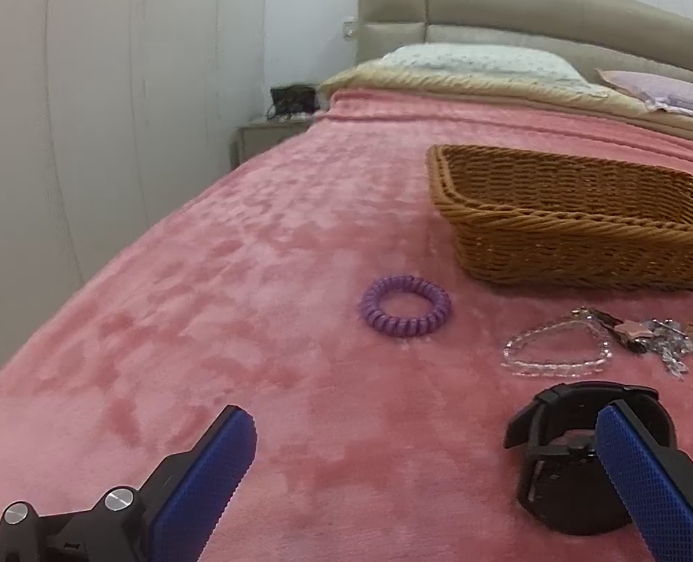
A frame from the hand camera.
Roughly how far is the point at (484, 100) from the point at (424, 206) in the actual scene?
35.5 in
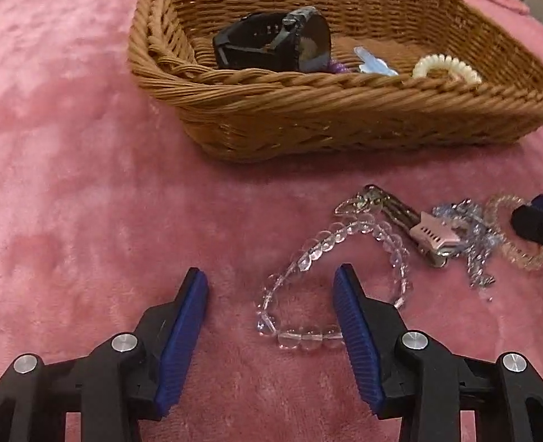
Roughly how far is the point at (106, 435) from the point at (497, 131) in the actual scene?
9.4 in
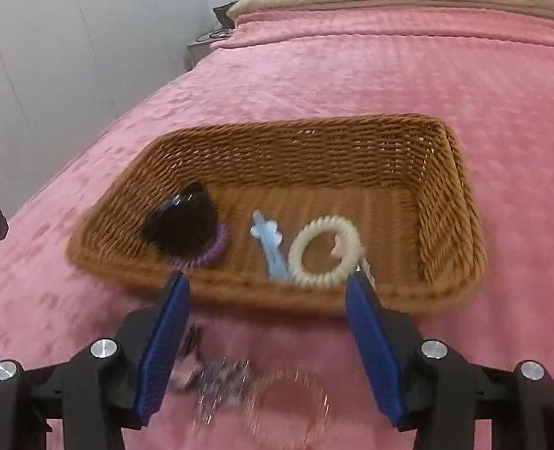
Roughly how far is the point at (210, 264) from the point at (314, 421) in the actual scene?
5.6 in
